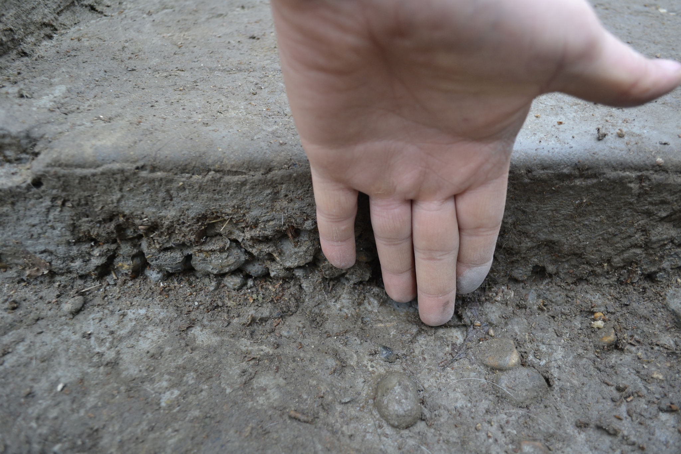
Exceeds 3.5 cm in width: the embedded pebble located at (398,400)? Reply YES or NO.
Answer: NO
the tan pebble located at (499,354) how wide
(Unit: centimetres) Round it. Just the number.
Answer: 2
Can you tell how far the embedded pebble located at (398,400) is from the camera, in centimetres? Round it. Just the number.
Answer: 28
